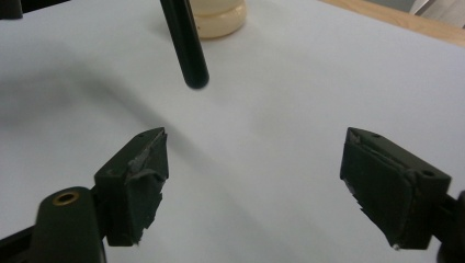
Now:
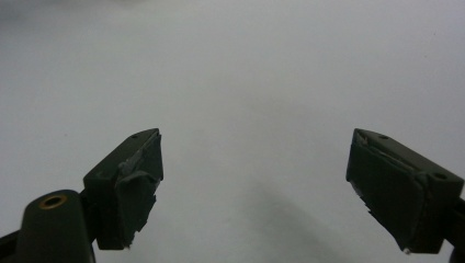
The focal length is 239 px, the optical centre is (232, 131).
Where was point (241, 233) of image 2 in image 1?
out of view
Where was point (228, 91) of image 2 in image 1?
[297, 159]
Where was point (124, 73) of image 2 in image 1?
[191, 127]
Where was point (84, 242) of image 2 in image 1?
on the gripper
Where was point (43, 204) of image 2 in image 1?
on the gripper
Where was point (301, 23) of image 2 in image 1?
[365, 88]
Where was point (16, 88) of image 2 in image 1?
[90, 132]
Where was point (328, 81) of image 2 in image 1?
hidden
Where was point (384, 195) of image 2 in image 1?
on the gripper
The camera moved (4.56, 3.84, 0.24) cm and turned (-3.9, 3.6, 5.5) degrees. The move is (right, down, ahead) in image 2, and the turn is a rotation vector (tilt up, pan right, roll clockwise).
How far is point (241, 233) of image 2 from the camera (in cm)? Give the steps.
Match in image 1: out of view, so can't triangulate
Estimated depth ≈ 13.4 cm
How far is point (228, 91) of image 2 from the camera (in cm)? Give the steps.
Match in image 1: (297, 159)
Lens distortion: small
Corrected for the turn = (297, 159) rotated by (3.9, -3.6, -5.5) degrees = (282, 137)
Disparity in x = 282 - 228 = 54 px
Pixels from centre = 282 - 232 = 50 px
Depth = (focal length × move right - pixels from centre × move ahead) / disparity = (239 × 4.56 - 50 × 0.24) / 54 = (1089.84 - 12) / 54 = 1077.84 / 54 = 20.0 cm
